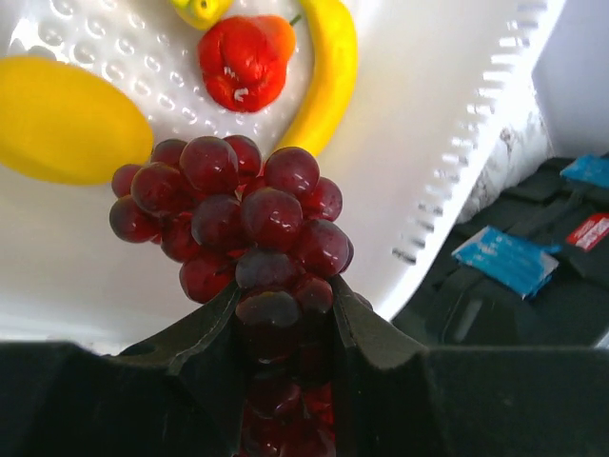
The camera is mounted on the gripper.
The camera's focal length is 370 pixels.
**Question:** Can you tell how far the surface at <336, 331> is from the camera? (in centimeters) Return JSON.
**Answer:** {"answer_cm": 8.6}

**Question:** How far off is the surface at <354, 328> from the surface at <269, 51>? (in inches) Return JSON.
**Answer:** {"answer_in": 7.6}

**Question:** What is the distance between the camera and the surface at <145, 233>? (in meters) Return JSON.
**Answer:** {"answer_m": 0.146}

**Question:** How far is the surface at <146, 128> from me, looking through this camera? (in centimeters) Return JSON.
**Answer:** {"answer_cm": 21.5}

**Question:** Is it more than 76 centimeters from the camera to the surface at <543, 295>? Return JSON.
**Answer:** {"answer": false}

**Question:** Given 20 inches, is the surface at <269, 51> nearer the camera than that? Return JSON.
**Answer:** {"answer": true}

